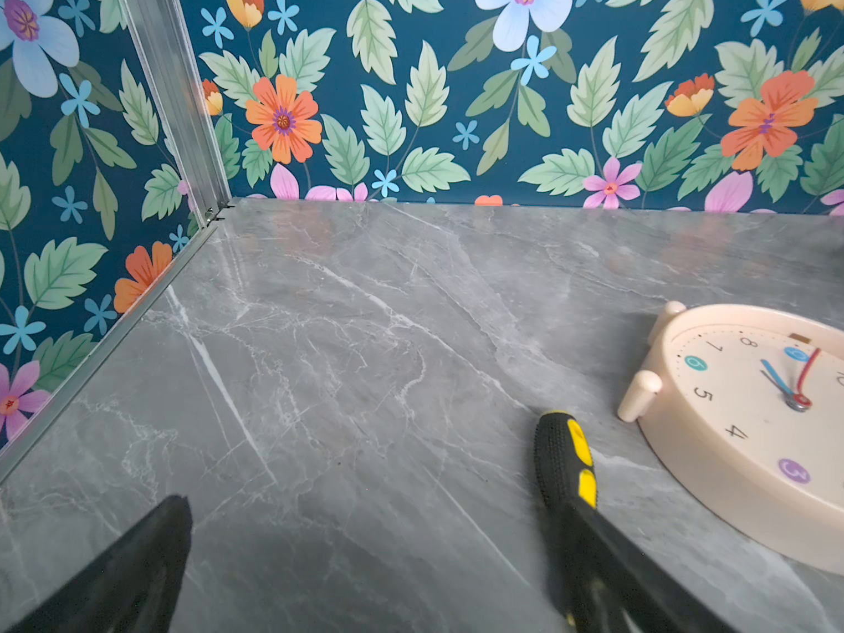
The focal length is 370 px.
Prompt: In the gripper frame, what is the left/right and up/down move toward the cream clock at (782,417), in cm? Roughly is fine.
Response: 20 cm right and 4 cm down

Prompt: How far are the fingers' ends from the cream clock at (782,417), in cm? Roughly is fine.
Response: 22 cm

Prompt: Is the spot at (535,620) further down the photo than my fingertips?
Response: yes

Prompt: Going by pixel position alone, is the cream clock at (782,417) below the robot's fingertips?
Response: no

